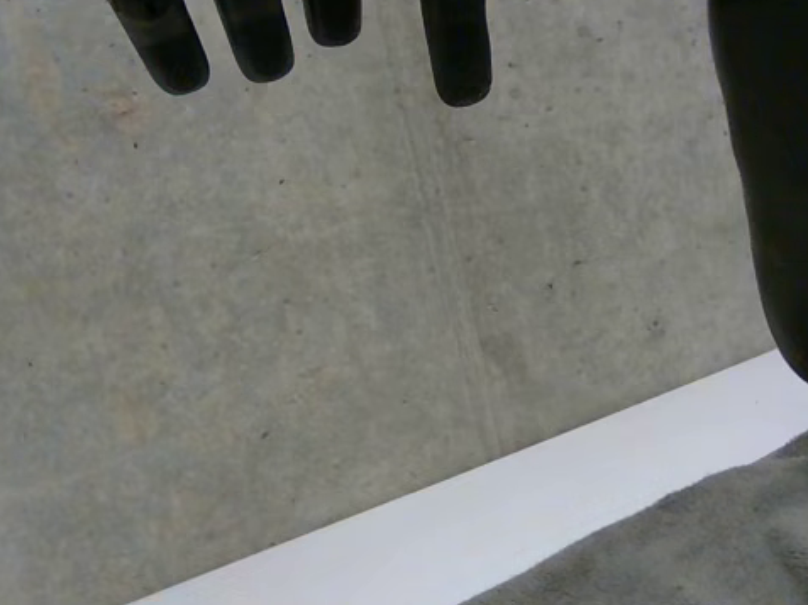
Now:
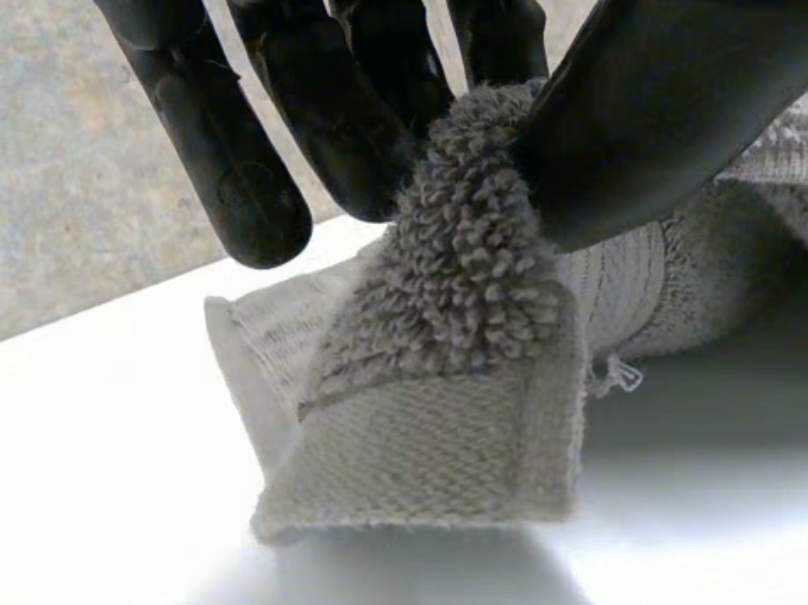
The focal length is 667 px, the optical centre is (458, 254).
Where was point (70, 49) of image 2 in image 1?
[116, 370]
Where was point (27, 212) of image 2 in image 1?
[56, 520]
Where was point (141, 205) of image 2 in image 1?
[163, 510]
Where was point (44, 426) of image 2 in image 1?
out of view
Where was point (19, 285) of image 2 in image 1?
[35, 591]
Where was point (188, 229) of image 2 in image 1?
[203, 533]
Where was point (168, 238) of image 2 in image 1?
[184, 541]
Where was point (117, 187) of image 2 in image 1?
[142, 493]
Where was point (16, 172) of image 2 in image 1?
[51, 482]
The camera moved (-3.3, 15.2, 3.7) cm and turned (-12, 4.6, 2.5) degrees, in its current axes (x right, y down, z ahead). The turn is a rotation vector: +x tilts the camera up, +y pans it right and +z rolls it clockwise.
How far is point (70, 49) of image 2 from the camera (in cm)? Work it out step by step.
Same point in image 1: (116, 370)
Lens distortion: small
With the camera's turn undone = (116, 370) rotated by (12, -4.6, -2.5) degrees = (54, 248)
Shift in y = 248 - 49 = 199 px
Pixels from centre = 248 - 254 = -6 px
Depth = (focal length * move down - pixels from centre * move ahead) / shift = (667 * 15.2 - (-6) * 3.7) / 199 = (10138.4 - (-22.2)) / 199 = 10160.6 / 199 = 51.1 cm
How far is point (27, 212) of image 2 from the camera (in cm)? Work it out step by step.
Same point in image 1: (56, 520)
Lens distortion: small
With the camera's turn undone = (56, 520) rotated by (12, -4.6, -2.5) degrees = (17, 396)
Shift in y = 396 - 212 = 184 px
Pixels from centre = 396 - 254 = 142 px
Depth = (focal length * move down - pixels from centre * move ahead) / shift = (667 * 15.2 - 142 * 3.7) / 184 = (10138.4 - 525.4) / 184 = 9613 / 184 = 52.2 cm
